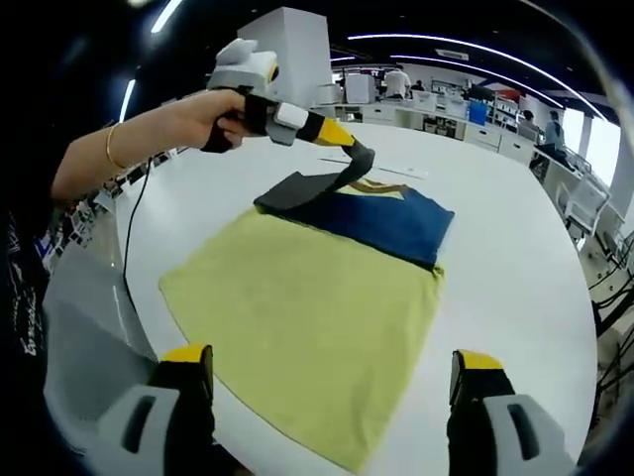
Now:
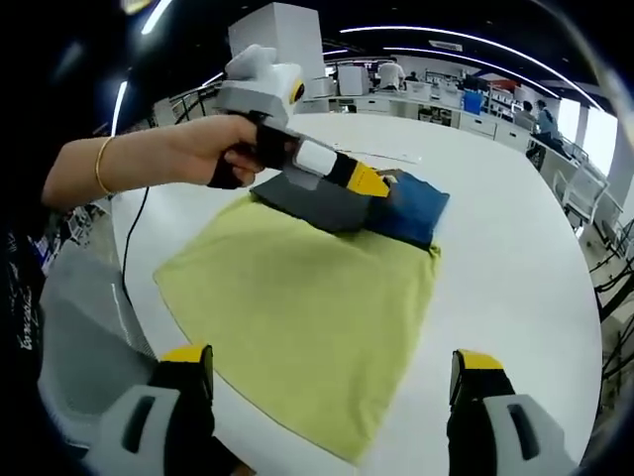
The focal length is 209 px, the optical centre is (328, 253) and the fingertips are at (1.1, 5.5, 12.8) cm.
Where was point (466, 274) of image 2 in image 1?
[467, 294]
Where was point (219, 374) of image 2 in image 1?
[221, 381]
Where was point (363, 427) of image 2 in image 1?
[364, 438]
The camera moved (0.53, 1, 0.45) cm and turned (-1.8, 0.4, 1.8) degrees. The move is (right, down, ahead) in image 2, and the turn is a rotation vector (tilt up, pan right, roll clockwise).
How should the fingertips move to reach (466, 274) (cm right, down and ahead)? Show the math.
In image 1: (467, 294)
Lens distortion: too large to triangulate
Depth by eye ≈ 20.3 cm
Right of the camera ≈ 15.8 cm
Down from the camera ≈ 2.3 cm
From the fingertips = (right, down, depth) - fingertips = (15.8, 2.3, 20.3) - (1.1, 5.5, 12.8) = (14.7, -3.2, 7.5) cm
Between the fingers? no
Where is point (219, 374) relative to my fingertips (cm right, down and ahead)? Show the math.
In image 1: (221, 381)
Lens distortion: too large to triangulate
Depth by eye ≈ 15.5 cm
Right of the camera ≈ -10.4 cm
Down from the camera ≈ 11.4 cm
From the fingertips = (right, down, depth) - fingertips = (-10.4, 11.4, 15.5) - (1.1, 5.5, 12.8) = (-11.5, 5.9, 2.7) cm
Between the fingers? no
